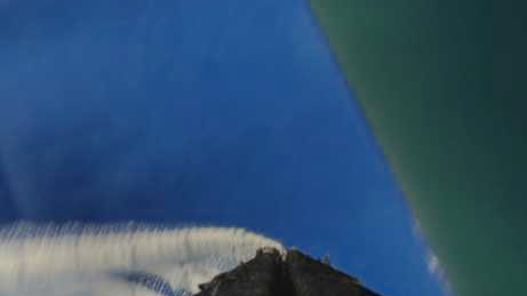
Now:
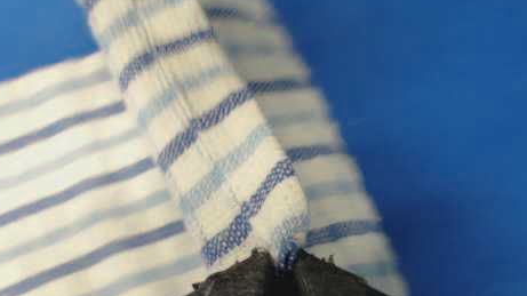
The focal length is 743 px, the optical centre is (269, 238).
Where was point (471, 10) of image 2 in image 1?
[223, 187]
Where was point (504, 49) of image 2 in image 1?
[247, 222]
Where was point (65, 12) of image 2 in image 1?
out of view
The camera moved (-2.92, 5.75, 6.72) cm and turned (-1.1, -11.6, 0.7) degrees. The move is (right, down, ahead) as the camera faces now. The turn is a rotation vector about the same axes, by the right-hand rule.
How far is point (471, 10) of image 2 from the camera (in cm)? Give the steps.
Same point in image 1: (223, 187)
Lens distortion: small
Corrected for the turn = (223, 187) rotated by (1.1, 11.6, -0.7) degrees = (374, 172)
Shift in y = 172 - 10 = 162 px
Pixels from centre = 172 - 238 = -66 px
Depth = (focal length · move down - pixels from centre · move ahead) / shift = (743 · 5.75 - (-66) · 6.72) / 162 = (4272.25 - (-443.52)) / 162 = 4715.77 / 162 = 29.1 cm
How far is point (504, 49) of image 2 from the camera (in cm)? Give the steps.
Same point in image 1: (247, 222)
Lens distortion: small
Corrected for the turn = (247, 222) rotated by (1.1, 11.6, -0.7) degrees = (398, 207)
Shift in y = 207 - 49 = 158 px
Pixels from centre = 207 - 238 = -31 px
Depth = (focal length · move down - pixels from centre · move ahead) / shift = (743 · 5.75 - (-31) · 6.72) / 158 = (4272.25 - (-208.32)) / 158 = 4480.57 / 158 = 28.4 cm
